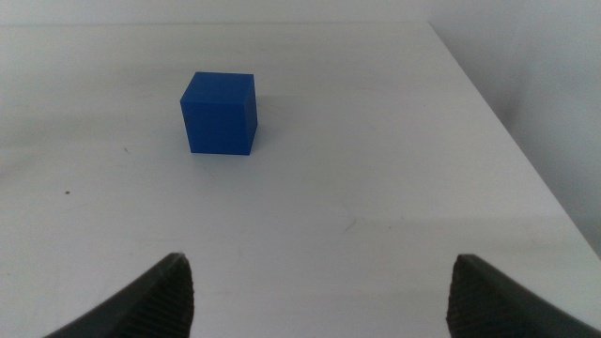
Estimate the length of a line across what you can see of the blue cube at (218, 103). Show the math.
Real size ≈ 6.9 cm
Edges: (218, 73), (218, 153)
Apparent size = 153 - 73 = 80 px
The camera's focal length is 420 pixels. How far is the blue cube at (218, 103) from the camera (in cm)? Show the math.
Distance from the camera = focal length * real size / apparent size = 420 * 6.9 / 80 = 36.2 cm
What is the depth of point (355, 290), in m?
0.261
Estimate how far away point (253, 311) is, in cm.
25.1
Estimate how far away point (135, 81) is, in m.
0.476
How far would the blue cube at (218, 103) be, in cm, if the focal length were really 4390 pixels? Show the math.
Distance from the camera = focal length * real size / apparent size = 4390 * 6.9 / 80 = 378.6 cm
